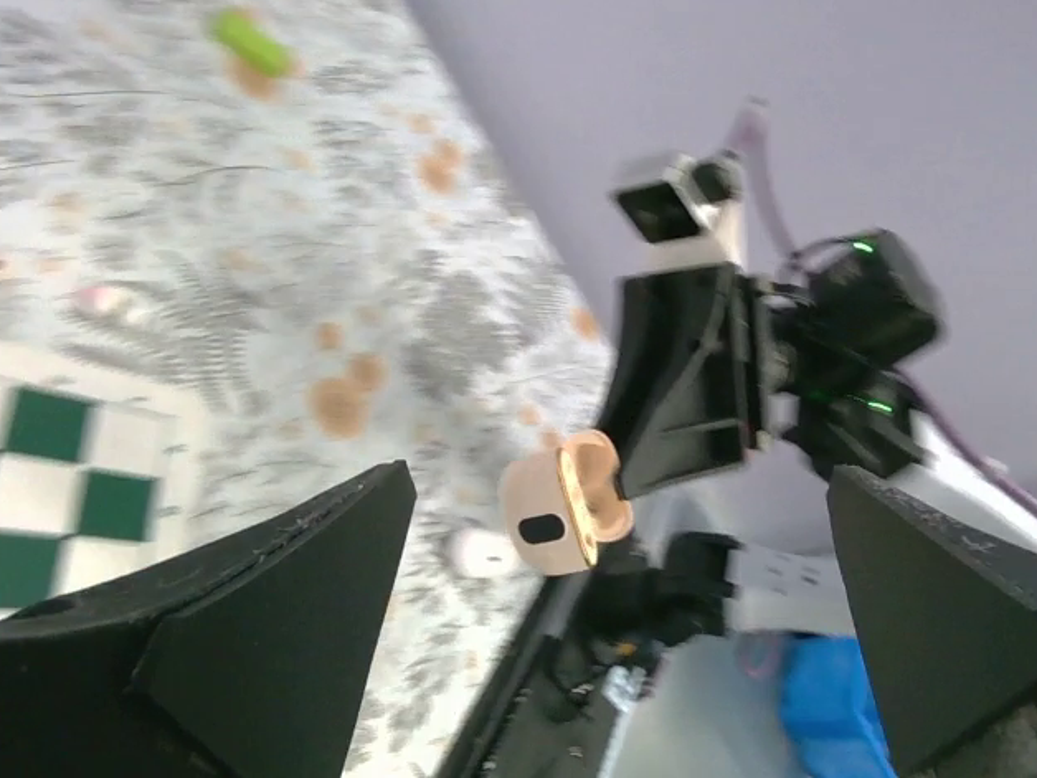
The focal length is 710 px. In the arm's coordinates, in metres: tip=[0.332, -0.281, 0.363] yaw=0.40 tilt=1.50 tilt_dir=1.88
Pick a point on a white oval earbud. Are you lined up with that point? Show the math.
White oval earbud: at (484, 559)
Spot straight below the gripper: (4, 675)
Offset right in the image: about 0.265 m
Offset up in the image: about 0.129 m
Image right, in the arm's axes = (cos(yaw), sin(yaw)) = (cos(0.40), sin(0.40)) = (0.921, 0.389)
Image up, in the arm's axes = (-sin(yaw), cos(yaw)) = (-0.389, 0.921)
Move = offset right * image right + offset up * image up = 0.265 * (0.921, 0.389) + 0.129 * (-0.389, 0.921) = (0.194, 0.222) m
New position = tip + move = (0.332, -0.281) + (0.194, 0.222) = (0.526, -0.059) m
Length of the move = sqrt(0.194^2 + 0.222^2) = 0.295 m
Lined up (within 0.02 m)? 0.295 >= 0.02, so no
